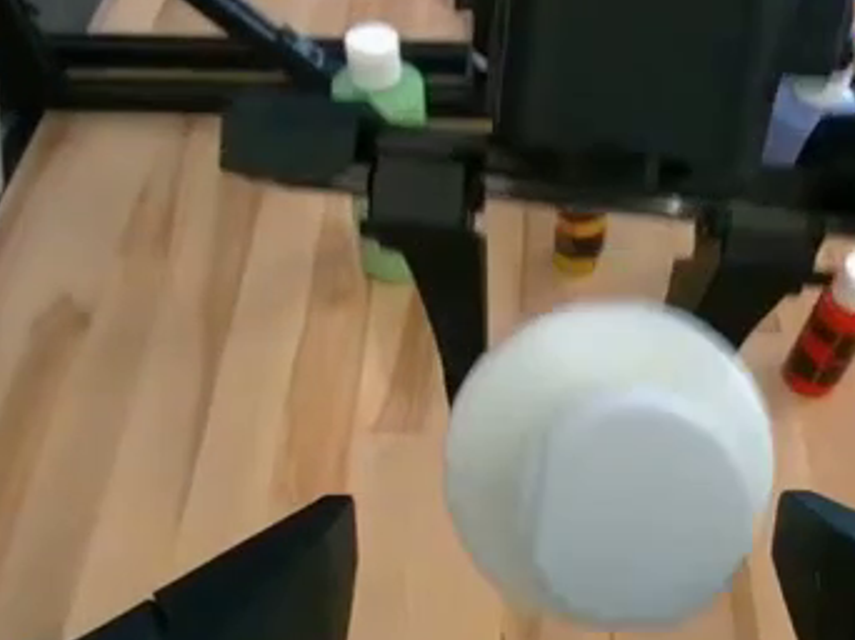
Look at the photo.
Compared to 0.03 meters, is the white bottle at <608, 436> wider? Yes
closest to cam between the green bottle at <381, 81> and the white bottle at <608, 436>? The white bottle
